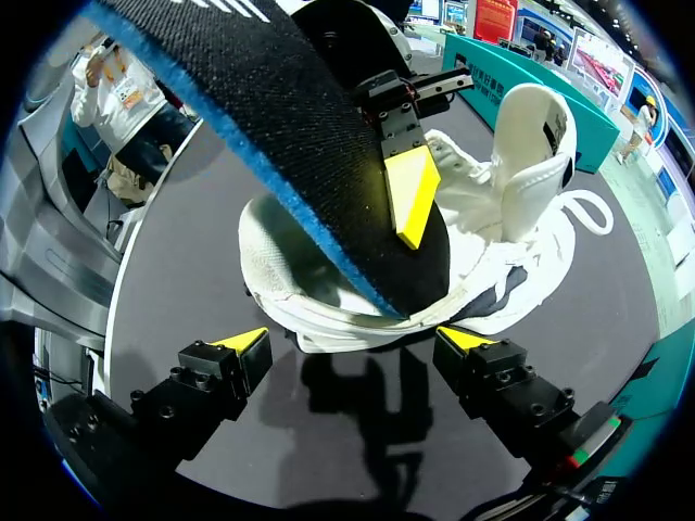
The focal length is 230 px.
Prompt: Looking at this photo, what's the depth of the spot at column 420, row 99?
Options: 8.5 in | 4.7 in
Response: 4.7 in

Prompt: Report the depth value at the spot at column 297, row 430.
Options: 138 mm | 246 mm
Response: 138 mm

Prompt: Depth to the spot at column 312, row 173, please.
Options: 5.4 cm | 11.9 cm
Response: 5.4 cm

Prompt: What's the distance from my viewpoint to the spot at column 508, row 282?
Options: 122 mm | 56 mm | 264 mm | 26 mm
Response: 122 mm

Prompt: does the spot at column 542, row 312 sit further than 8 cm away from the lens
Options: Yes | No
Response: Yes

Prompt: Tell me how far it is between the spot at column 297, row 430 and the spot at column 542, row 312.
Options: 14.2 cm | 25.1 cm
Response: 25.1 cm

